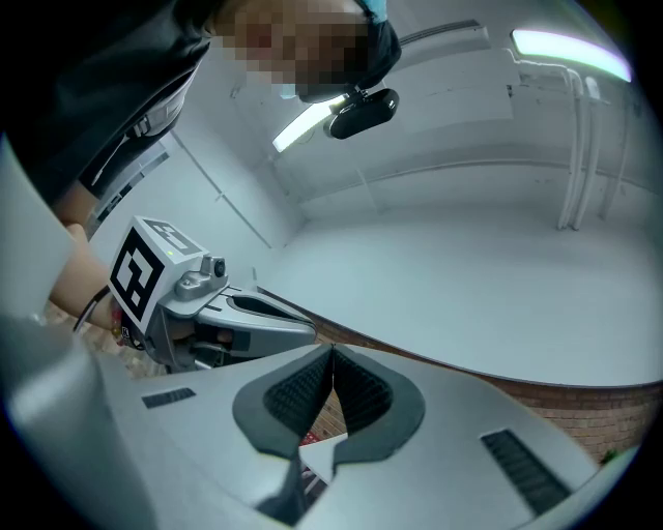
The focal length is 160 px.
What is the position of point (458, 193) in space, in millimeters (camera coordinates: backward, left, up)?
(-1420, -1428, 815)

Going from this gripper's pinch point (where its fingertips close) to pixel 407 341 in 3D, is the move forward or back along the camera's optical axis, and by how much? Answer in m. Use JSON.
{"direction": "forward", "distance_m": 0.847}

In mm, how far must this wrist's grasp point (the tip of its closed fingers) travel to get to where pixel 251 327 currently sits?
59

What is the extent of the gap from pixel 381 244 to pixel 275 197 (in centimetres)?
224.9

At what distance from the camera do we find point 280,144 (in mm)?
1791

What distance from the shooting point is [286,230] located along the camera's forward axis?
9.908ft

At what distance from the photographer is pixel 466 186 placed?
51.71 inches

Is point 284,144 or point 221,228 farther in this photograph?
point 221,228

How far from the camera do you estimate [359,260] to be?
1.73m

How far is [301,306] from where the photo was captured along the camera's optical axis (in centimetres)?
168.5

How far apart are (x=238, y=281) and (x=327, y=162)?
2397 mm

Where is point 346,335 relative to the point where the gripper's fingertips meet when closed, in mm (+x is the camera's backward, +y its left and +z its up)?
(-1247, -126, -603)

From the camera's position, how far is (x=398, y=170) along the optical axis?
1.73 meters

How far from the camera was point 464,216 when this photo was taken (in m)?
1.36

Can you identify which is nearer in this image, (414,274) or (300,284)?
(414,274)

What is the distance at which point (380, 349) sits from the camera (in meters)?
1.12

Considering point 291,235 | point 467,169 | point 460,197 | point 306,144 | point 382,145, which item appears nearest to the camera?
point 467,169

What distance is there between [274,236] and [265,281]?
2.889 feet

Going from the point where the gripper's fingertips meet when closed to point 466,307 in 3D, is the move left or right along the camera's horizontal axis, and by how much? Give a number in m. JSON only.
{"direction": "right", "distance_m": 0.934}

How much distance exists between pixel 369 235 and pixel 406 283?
2.904ft

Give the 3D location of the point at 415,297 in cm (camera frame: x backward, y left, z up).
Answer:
(-113.4, -64.8, -26.3)

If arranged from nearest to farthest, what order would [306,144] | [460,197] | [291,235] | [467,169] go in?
[467,169]
[460,197]
[306,144]
[291,235]

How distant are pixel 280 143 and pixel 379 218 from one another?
68.71 inches

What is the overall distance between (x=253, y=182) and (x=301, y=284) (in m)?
2.07

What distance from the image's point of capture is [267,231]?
2750mm

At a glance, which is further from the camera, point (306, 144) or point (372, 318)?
point (306, 144)

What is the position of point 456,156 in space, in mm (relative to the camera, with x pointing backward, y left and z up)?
(-1283, -1382, 1210)
